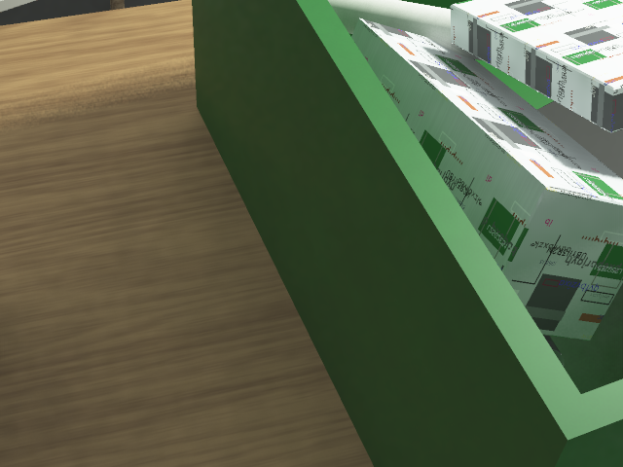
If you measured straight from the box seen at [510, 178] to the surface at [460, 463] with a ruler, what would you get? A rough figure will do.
0.12 metres.

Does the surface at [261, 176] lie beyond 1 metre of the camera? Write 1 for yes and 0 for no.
0

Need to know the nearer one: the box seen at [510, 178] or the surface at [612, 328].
The box seen at [510, 178].

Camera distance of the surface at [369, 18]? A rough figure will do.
0.66 metres.

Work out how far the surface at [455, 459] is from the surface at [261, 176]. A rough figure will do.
0.24 metres.

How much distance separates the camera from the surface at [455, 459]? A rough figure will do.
0.48 metres.

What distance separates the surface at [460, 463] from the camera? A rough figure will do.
0.47 metres.

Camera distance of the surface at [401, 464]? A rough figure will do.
0.55 metres.

